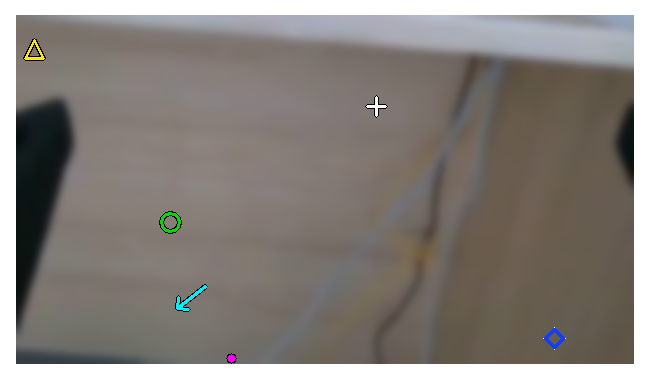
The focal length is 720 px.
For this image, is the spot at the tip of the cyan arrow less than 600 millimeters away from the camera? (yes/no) No.
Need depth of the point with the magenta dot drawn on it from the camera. Roughly 1340 millimeters.
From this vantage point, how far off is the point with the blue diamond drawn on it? Roughly 699 millimeters.
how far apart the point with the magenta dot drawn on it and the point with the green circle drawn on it Roughly 360 millimeters.
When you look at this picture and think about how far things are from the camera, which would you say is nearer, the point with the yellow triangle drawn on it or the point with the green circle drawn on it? The point with the yellow triangle drawn on it.
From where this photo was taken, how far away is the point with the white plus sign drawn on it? Roughly 943 millimeters.
